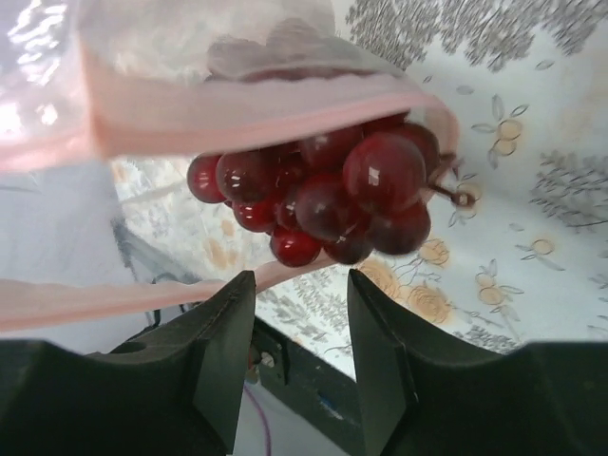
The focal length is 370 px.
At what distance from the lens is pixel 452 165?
19.3cm

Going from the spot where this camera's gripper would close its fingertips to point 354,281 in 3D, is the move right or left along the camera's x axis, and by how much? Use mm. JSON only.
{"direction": "right", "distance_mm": 19}

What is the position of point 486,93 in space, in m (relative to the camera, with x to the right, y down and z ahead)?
(0.083, -0.063, 0.168)

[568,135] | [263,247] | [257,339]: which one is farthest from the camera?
[257,339]

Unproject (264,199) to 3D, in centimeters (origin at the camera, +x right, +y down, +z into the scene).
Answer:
(-1.3, -1.1, 12.7)

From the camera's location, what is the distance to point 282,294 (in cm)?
35.5

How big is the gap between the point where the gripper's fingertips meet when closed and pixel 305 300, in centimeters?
18.9

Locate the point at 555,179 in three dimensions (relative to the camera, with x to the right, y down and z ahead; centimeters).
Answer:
(11.1, -2.3, 16.3)

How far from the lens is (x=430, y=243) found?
22.0cm

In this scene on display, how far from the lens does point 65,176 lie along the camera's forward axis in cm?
54.3

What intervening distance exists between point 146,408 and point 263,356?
394 millimetres

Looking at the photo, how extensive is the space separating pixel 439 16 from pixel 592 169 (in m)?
0.094

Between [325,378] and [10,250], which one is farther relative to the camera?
[10,250]

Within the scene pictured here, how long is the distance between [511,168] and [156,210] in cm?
43.2

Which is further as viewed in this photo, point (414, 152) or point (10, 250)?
point (10, 250)

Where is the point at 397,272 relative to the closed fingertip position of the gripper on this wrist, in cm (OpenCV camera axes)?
(6.3, 0.7, 9.7)

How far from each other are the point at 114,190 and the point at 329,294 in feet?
1.429

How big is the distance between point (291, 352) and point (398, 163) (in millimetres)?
330

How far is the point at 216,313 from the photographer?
98mm

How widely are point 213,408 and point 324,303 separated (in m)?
0.237

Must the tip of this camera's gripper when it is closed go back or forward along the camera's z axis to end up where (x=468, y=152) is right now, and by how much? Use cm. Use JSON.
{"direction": "forward", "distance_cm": 3.5}

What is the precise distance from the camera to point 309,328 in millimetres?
346

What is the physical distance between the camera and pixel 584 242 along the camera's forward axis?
0.539 feet

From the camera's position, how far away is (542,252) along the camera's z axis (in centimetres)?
17.8

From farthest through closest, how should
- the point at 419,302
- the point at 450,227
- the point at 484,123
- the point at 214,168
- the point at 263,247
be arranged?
the point at 263,247
the point at 419,302
the point at 450,227
the point at 484,123
the point at 214,168

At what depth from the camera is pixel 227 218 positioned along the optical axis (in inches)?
14.54

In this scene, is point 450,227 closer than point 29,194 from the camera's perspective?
Yes
